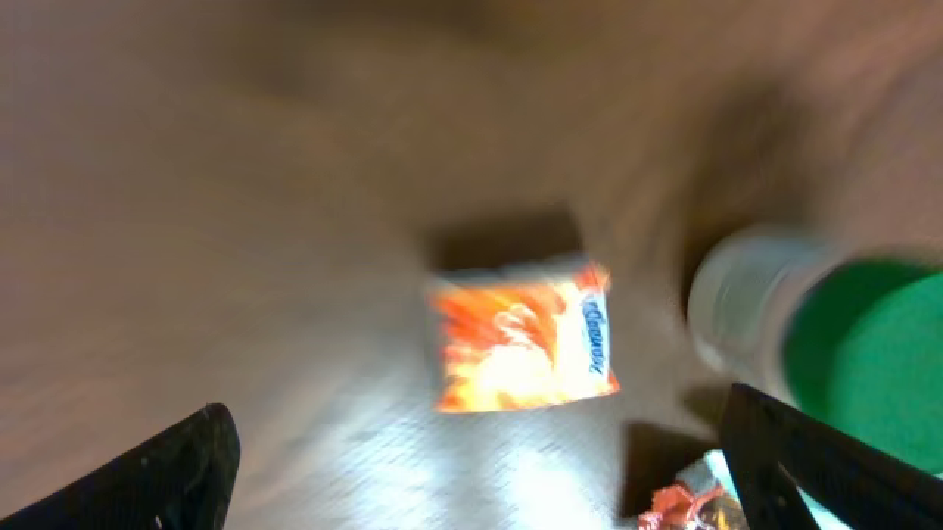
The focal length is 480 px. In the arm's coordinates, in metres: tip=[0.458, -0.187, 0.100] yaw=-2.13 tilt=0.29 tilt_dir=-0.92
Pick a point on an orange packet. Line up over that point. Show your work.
Orange packet: pixel (525, 326)
Going straight down, the gripper lands at: (444, 320)
Gap right in the picture: about 0.029 m
Gap up in the picture: about -0.002 m
Picture right, in the arm's axes = (cos(yaw), sin(yaw)) = (cos(-2.13), sin(-2.13)) = (-0.531, -0.848)
Picture up, in the arm's axes = (-sin(yaw), cos(yaw)) = (0.848, -0.531)
Move = gap right * picture right + gap up * picture up = 0.029 * (-0.531, -0.848) + (-0.002) * (0.848, -0.531) = (-0.017, -0.024) m
Goal = tip + move = (0.458, -0.187) + (-0.017, -0.024) = (0.441, -0.211) m
Distance to move = sqrt((-0.017)^2 + (-0.024)^2) = 0.029 m
Lined up before the move (within 0.02 m)? 0.029 >= 0.02, so no
